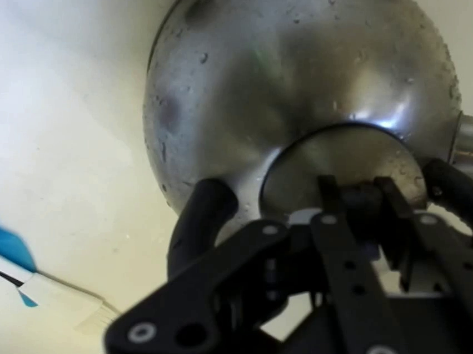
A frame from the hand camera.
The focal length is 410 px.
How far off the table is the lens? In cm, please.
28.9
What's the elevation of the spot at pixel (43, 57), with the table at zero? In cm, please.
0.0
